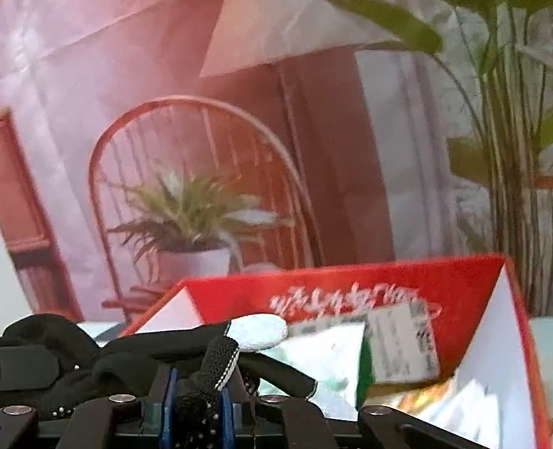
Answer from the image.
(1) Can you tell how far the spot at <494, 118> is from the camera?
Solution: Roughly 558 mm.
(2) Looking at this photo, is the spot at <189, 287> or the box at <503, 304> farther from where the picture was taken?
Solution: The spot at <189, 287>.
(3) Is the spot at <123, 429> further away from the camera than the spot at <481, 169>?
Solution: No.
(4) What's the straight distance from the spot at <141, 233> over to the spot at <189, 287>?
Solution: Roughly 395 mm.
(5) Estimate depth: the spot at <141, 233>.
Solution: Roughly 834 mm.
